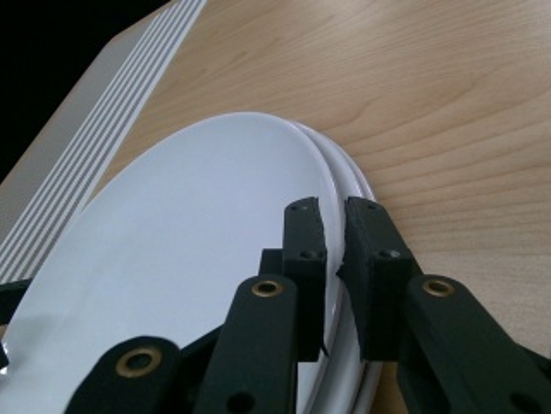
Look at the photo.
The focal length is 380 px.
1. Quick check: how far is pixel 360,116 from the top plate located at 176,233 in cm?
11.8 centimetres.
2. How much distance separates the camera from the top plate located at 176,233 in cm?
21.2 centimetres.
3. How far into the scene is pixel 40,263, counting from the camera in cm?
32.7 centimetres.
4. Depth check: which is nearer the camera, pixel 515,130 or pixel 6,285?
Pixel 515,130.
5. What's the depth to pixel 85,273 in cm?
22.5 centimetres.
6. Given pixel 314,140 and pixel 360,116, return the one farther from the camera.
Pixel 360,116.
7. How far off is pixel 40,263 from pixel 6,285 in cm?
10.3 centimetres.
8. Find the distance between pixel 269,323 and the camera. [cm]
6.0 centimetres.
